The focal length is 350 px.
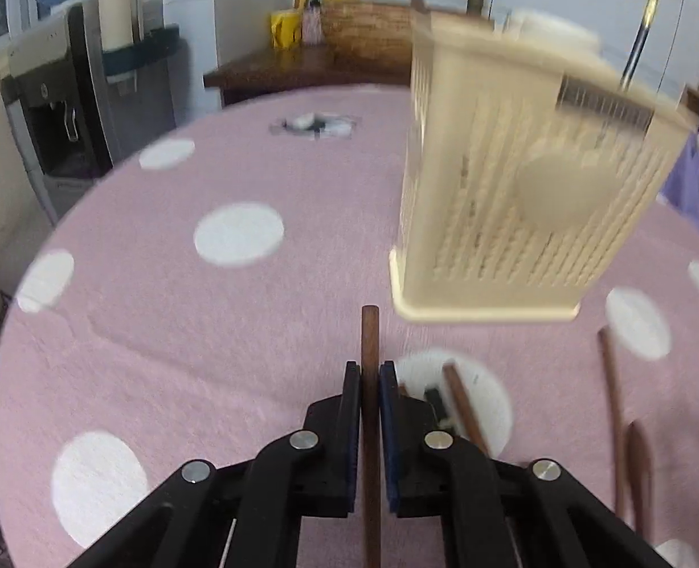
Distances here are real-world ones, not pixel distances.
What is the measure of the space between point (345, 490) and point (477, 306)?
15.6 centimetres

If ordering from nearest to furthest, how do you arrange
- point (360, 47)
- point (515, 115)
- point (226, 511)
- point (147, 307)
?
point (226, 511) → point (515, 115) → point (147, 307) → point (360, 47)

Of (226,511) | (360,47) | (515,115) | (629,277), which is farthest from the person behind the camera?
(360,47)

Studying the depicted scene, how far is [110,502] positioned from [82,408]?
6.0 centimetres

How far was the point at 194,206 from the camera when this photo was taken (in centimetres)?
27.5

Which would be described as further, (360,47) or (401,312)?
(360,47)

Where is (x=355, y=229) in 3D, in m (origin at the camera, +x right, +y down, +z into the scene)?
(0.005, -0.041, 0.257)

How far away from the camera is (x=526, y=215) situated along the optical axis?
0.142 meters

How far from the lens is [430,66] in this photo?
4.18 inches

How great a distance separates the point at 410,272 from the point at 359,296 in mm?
43

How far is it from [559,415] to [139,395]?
233 mm

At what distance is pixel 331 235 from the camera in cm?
25.2

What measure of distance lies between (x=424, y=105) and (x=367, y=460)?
135 millimetres

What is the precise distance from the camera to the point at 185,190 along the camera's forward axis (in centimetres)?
29.1

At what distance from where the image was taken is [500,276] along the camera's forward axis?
17.6 cm

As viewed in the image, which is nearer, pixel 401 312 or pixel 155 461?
pixel 155 461

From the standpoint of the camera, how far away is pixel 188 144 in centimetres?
35.8

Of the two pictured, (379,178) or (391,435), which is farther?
(379,178)

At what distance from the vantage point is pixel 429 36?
0.100 metres

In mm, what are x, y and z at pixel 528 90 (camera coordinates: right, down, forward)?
(63, -69, 98)

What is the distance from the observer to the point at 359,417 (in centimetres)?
9.1

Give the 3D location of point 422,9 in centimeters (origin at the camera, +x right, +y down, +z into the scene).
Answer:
(3.1, -12.6, 12.2)

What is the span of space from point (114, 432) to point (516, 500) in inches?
7.39
